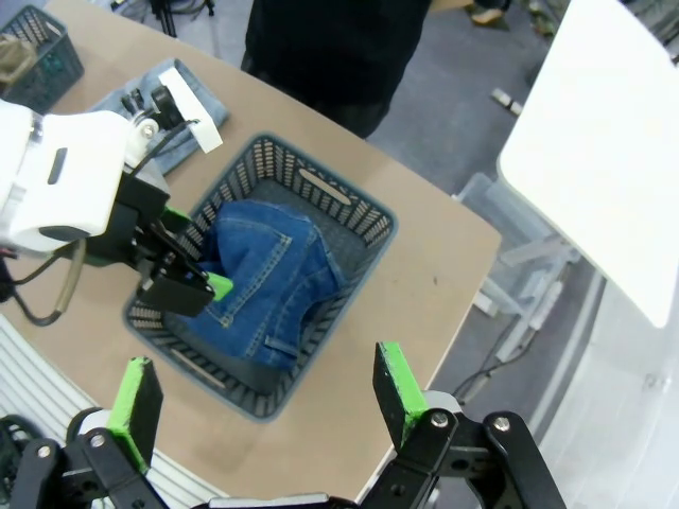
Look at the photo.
Distance of the surface at (450, 81) relative to the darker denim at (271, 285)? (in inches) No need to be exact.
Approximately 68 in
Could you check if the surface at (450, 81) is closer to the camera than 37 in? (yes/no)
No
Let me know the depth of the darker denim at (271, 285). (in inches) No need to be exact.
Approximately 17 in
